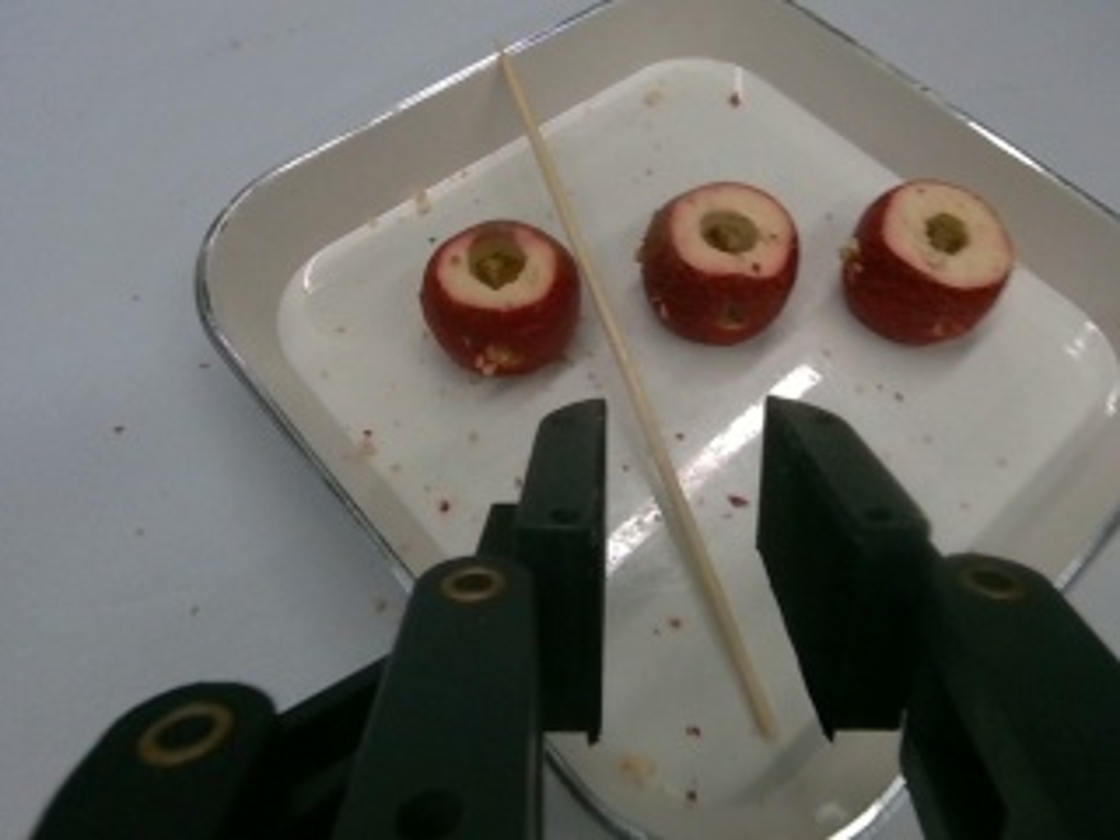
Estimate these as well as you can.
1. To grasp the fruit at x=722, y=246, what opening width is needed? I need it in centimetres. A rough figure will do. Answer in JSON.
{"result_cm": 3}
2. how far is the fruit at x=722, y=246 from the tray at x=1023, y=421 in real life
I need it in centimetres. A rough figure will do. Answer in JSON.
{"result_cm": 7}
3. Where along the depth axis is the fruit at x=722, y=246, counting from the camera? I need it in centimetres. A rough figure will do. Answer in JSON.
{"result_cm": 15}
